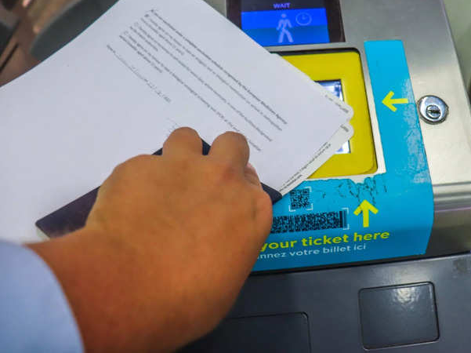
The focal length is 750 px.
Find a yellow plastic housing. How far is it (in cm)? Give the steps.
Location: (353, 98)
Edges: (330, 52), (360, 173)
Apparent size = √((360 − 330)² + (173 − 52)²) = 125 px
Real size ≈ 12.6 cm
Depth = focal length × real size ÷ apparent size = 750 × 12.6 ÷ 125 = 75.6 cm
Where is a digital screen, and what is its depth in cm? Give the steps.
Location: (284, 18)
Edges: (240, 16), (327, 20)
Apparent size = √((327 − 240)² + (20 − 16)²) = 87 px
Real size ≈ 9.3 cm
Depth = focal length × real size ÷ apparent size = 750 × 9.3 ÷ 87 = 80.2 cm
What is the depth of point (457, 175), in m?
0.72
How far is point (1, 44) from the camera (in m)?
0.96
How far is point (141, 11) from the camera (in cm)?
78.2
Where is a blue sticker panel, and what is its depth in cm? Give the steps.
Location: (367, 201)
Edges: (319, 264), (402, 45)
Apparent size = √((402 − 319)² + (264 − 45)²) = 234 px
Real size ≈ 22.4 cm
Depth = focal length × real size ÷ apparent size = 750 × 22.4 ÷ 234 = 71.8 cm
